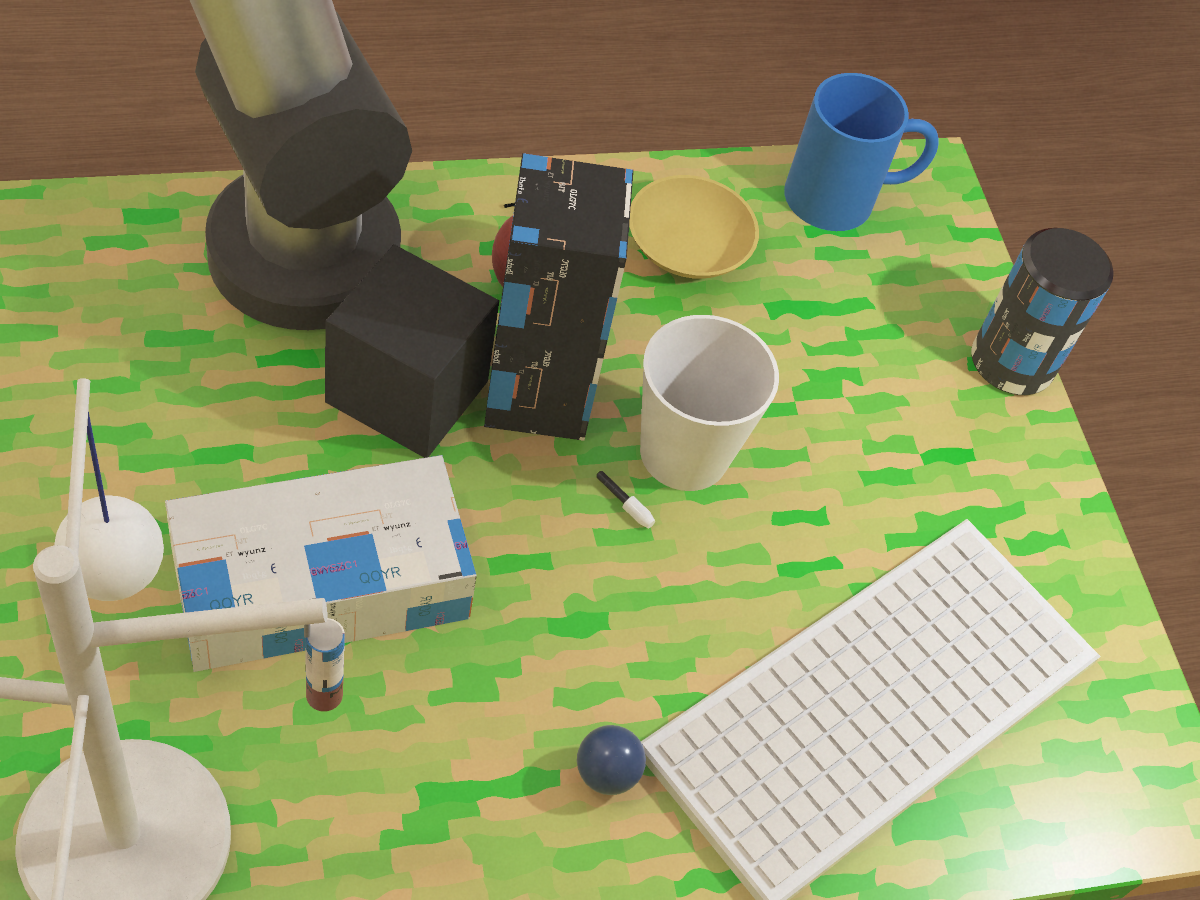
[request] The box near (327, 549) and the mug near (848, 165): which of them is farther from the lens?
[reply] mug
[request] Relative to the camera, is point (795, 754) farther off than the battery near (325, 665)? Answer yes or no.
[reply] Yes
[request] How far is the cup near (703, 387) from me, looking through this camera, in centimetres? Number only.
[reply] 119.1
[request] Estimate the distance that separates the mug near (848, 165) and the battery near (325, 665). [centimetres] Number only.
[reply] 65.6
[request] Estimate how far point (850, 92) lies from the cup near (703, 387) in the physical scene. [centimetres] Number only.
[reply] 29.0
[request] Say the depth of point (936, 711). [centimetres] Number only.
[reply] 109.4
